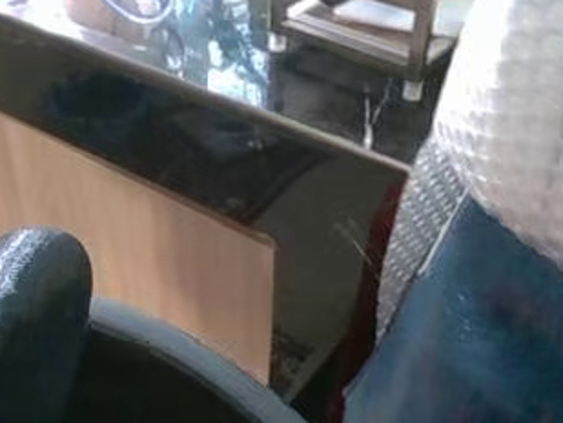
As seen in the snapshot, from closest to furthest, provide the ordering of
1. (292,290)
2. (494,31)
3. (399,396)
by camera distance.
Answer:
(494,31) → (399,396) → (292,290)

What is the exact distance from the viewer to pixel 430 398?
33.9 cm

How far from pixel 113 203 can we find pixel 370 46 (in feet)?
0.88

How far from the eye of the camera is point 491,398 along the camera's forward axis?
0.997ft

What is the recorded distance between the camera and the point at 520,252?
26.5 centimetres

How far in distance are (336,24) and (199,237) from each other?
7.51 inches

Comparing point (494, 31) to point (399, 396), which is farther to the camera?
point (399, 396)

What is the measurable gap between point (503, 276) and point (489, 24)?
101 millimetres

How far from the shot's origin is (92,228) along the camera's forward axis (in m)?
0.68

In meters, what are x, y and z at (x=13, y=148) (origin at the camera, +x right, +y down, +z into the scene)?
(-0.255, -0.060, 0.698)

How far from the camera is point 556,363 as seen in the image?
26.8 cm

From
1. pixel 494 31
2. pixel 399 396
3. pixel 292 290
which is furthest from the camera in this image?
pixel 292 290

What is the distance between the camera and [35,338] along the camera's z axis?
0.08 m

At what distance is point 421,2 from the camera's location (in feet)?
1.43

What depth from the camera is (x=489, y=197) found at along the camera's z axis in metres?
0.26

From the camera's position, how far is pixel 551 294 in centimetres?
25.6

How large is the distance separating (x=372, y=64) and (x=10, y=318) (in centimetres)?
42.8

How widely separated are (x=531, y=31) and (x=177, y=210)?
398 millimetres

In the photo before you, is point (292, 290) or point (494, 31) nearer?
point (494, 31)

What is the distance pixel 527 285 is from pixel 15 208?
611mm

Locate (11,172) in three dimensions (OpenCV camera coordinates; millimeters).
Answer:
(-267, -39, 726)

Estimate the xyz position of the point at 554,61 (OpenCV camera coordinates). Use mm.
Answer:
(76, -42, 204)
